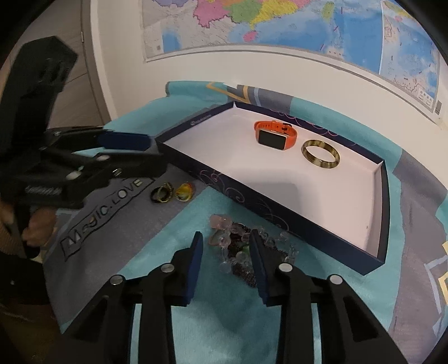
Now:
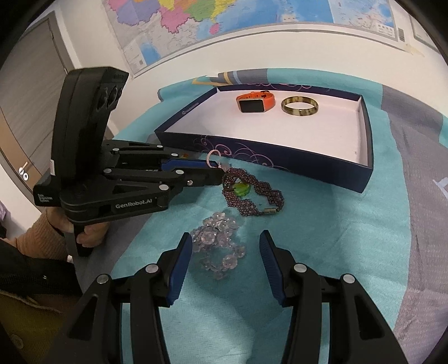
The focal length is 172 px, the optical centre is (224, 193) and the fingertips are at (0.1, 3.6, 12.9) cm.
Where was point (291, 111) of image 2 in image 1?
[312, 159]
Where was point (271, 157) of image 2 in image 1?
[287, 221]
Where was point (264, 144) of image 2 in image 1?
[281, 206]
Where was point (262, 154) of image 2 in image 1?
[279, 216]
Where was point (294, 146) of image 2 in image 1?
[310, 218]
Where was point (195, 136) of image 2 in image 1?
[204, 166]
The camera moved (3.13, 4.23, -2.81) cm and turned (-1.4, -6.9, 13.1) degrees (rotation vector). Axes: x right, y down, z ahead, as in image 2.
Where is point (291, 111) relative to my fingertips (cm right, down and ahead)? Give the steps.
Match in image 1: (312, 159)
Lens distortion: noticeable, but triangulation still works here
Without the rotation = (312, 159) rotated by (1.4, 6.9, -13.1) degrees = (329, 129)
Disparity in x = 329 - 291 = 38 px
Pixels from centre = 329 - 224 = 105 px
Depth = (focal length * move right - pixels from centre * move ahead) / disparity = (172 * 3.13 - 105 * (-2.81)) / 38 = (538.36 - (-295.05)) / 38 = 833.41 / 38 = 21.9 cm
Right of the camera ≈ 9.7 cm
Down from the camera ≈ -12.1 cm
Offset = (right, down, depth) - fingertips = (9.7, -12.1, 21.9) - (0.1, 3.6, 12.9) = (9.6, -15.7, 9.0) cm
If I closed now, would that point be between the fingertips? no
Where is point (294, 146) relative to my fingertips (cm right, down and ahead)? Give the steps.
Match in image 1: (310, 218)
Lens distortion: noticeable, but triangulation still works here
Without the rotation = (310, 218) rotated by (1.4, 6.9, -13.1) degrees = (341, 191)
Disparity in x = 341 - 294 = 47 px
Pixels from centre = 341 - 224 = 117 px
Depth = (focal length * move right - pixels from centre * move ahead) / disparity = (172 * 3.13 - 117 * (-2.81)) / 47 = (538.36 - (-328.77)) / 47 = 867.13 / 47 = 18.4 cm
Right of the camera ≈ 8.1 cm
Down from the camera ≈ -5.5 cm
Offset = (right, down, depth) - fingertips = (8.1, -5.5, 18.4) - (0.1, 3.6, 12.9) = (8.0, -9.1, 5.5) cm
If I closed now, would that point be between the fingertips? no
